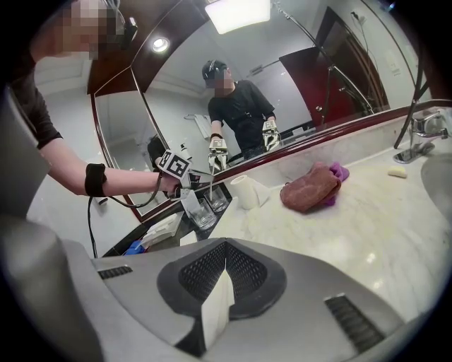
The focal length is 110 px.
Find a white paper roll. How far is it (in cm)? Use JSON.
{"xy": [242, 187], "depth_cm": 32.8}
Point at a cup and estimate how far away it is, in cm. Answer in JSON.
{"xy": [203, 216], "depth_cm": 36.2}
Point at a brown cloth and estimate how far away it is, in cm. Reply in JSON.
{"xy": [318, 187], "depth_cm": 20.1}
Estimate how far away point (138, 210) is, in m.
0.529
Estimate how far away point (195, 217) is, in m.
0.356
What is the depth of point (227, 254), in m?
0.094
